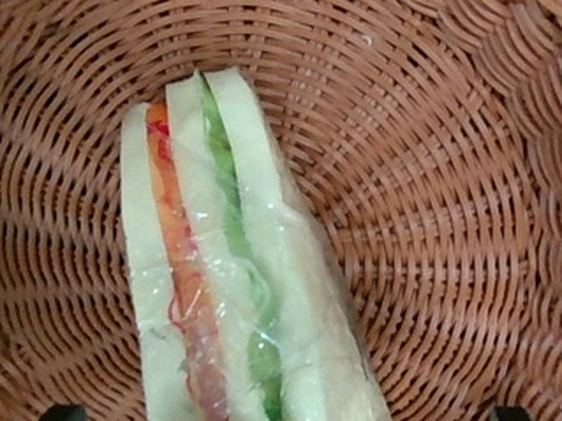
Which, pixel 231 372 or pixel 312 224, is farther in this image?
pixel 312 224

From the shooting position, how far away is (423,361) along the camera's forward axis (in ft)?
0.847

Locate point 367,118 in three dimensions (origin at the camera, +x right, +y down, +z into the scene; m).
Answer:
(0.031, -0.033, 0.242)

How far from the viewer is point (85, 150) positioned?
0.854 ft

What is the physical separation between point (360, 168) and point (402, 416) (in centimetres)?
10.0

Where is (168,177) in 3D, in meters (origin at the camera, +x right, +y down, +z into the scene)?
(-0.032, -0.010, 0.201)

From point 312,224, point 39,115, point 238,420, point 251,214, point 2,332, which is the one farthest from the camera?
point 2,332

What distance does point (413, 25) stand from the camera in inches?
9.25

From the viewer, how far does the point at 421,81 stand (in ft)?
0.776

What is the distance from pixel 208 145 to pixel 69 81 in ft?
0.267

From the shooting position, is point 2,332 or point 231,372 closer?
point 231,372

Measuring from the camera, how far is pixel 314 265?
0.641 feet

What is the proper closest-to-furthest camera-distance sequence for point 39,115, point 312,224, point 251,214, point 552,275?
point 251,214
point 312,224
point 552,275
point 39,115

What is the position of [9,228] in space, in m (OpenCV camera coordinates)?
(-0.104, 0.007, 0.274)

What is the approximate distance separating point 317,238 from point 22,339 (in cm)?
14.5

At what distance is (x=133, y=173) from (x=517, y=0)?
0.409 feet

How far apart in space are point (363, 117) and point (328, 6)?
4.1 centimetres

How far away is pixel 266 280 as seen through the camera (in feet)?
0.604

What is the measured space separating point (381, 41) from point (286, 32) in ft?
0.110

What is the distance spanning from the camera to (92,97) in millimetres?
257

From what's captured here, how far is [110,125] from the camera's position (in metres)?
0.256

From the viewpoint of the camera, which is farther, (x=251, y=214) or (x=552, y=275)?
(x=552, y=275)

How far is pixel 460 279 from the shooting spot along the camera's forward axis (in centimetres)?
24.8
